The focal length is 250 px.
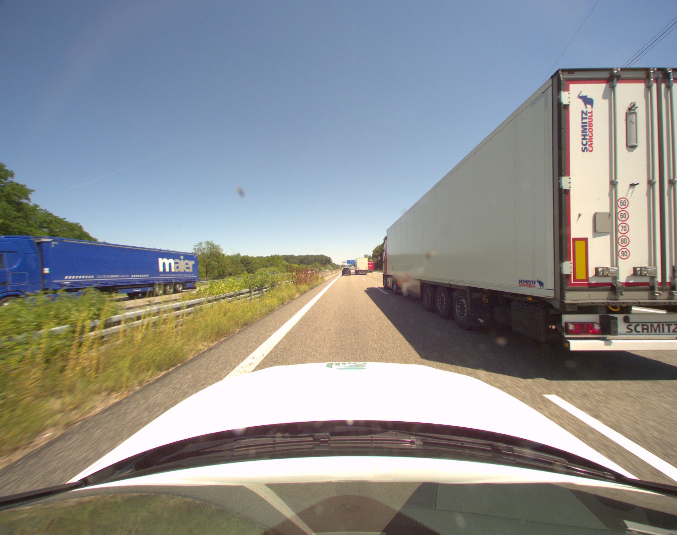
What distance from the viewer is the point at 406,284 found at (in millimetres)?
12681

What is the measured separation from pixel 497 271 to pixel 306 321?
4.89 metres

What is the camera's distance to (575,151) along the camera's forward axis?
2987 millimetres

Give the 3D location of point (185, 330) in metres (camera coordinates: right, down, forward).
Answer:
(-3.49, 1.41, 5.61)

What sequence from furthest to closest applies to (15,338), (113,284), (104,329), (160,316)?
1. (113,284)
2. (160,316)
3. (104,329)
4. (15,338)

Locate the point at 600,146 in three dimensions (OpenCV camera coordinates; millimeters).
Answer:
(2750, -1255, 2704)

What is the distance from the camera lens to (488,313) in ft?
17.1

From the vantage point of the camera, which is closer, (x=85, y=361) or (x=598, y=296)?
(x=598, y=296)

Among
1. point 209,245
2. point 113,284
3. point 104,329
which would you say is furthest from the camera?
point 209,245

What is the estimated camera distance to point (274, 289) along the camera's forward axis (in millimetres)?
13106

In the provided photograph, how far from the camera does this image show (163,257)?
22.2 meters

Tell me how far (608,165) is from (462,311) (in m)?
4.18

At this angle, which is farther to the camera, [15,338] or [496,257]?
[496,257]

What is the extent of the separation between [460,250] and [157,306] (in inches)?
274

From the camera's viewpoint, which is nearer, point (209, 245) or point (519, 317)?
point (519, 317)

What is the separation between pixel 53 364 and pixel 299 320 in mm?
4864

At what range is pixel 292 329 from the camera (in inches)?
248

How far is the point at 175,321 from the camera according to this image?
18.7 feet

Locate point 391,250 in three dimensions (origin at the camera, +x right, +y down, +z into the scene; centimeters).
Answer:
(289, -90, 1507)

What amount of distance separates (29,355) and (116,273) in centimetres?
1881

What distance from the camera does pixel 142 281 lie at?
19.8 meters

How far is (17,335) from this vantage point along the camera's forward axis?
2988 millimetres

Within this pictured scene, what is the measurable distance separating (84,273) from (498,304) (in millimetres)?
21506
